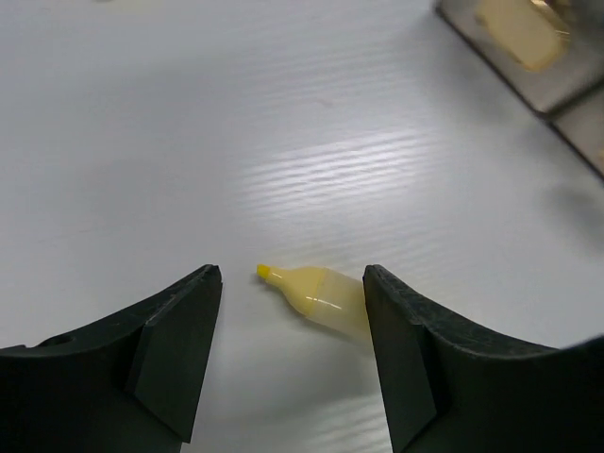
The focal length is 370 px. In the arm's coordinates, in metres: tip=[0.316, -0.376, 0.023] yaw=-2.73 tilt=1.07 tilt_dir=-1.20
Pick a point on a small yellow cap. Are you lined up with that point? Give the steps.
Small yellow cap: at (262, 269)
Going straight down, the gripper lands at: (290, 272)
Error right in the picture: about -0.012 m
Error up in the picture: about 0.001 m
Picture right, in the arm's axes = (cos(yaw), sin(yaw)) = (cos(-2.73), sin(-2.73)) = (-0.916, -0.400)
Picture up, in the arm's axes = (-sin(yaw), cos(yaw)) = (0.400, -0.916)
Move = error right * picture right + error up * picture up = -0.012 * (-0.916, -0.400) + 0.001 * (0.400, -0.916) = (0.011, 0.004) m
Goal = tip + move = (0.316, -0.376) + (0.011, 0.004) = (0.327, -0.372) m
Length of the move = sqrt(0.011^2 + 0.004^2) = 0.012 m
Lined up (within 0.02 m)? 0.012 < 0.02, so yes
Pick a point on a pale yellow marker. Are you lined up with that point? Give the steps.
Pale yellow marker: at (326, 296)
Going straight down, the gripper lands at: (290, 272)
Error right in the picture: about 0.013 m
Error up in the picture: about -0.010 m
Picture right, in the arm's axes = (cos(yaw), sin(yaw)) = (cos(-2.73), sin(-2.73)) = (-0.916, -0.400)
Picture up, in the arm's axes = (-sin(yaw), cos(yaw)) = (0.400, -0.916)
Move = error right * picture right + error up * picture up = 0.013 * (-0.916, -0.400) + (-0.010) * (0.400, -0.916) = (-0.016, 0.004) m
Goal = tip + move = (0.316, -0.376) + (-0.016, 0.004) = (0.300, -0.372) m
Length of the move = sqrt((-0.016)^2 + 0.004^2) = 0.016 m
Lined up (within 0.02 m)? 0.016 < 0.02, so yes
